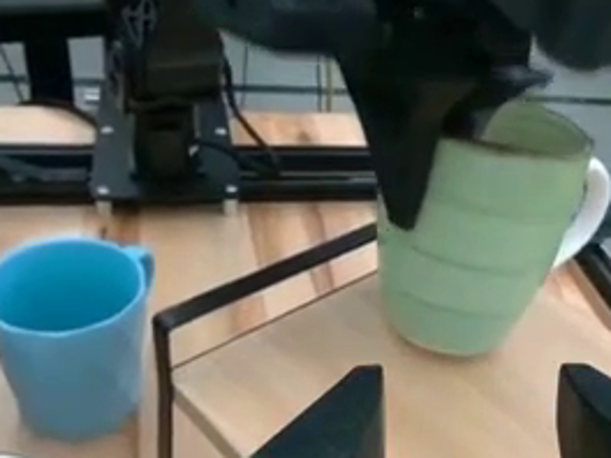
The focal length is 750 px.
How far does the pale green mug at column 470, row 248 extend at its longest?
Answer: 12.3 cm
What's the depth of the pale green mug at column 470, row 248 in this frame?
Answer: 31.3 cm
